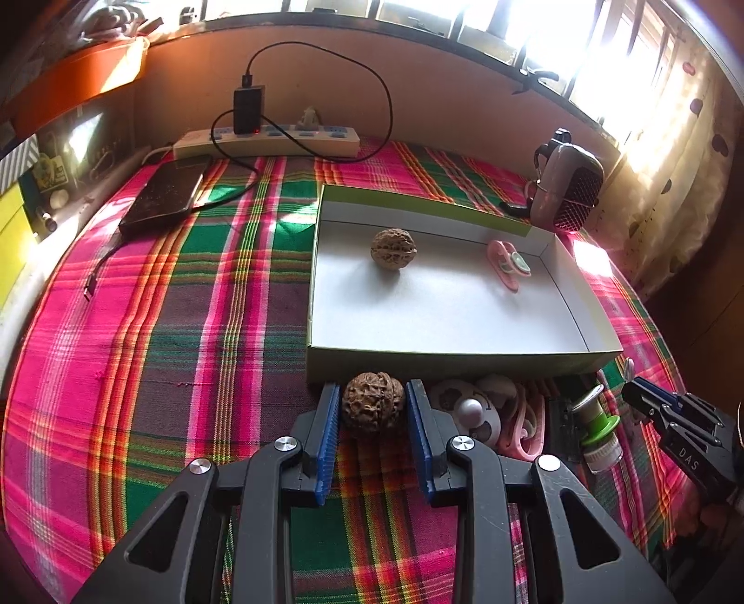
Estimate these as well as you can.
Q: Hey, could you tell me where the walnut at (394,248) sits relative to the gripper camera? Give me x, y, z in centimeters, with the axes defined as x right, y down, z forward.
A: (1.5, -4.6, 19.0)
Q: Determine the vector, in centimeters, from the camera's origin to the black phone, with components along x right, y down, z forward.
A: (-18.9, -10.1, 19.5)
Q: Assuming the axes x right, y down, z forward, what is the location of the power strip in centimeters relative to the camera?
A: (-4.8, -22.5, 31.8)
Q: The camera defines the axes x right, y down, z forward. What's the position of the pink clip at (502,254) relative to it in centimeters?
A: (11.5, -5.4, 23.1)
